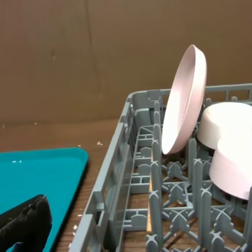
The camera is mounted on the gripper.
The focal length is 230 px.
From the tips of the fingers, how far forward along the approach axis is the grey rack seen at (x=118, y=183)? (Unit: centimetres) 17 centimetres
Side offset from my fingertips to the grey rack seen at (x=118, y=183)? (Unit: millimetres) Left 52 millimetres
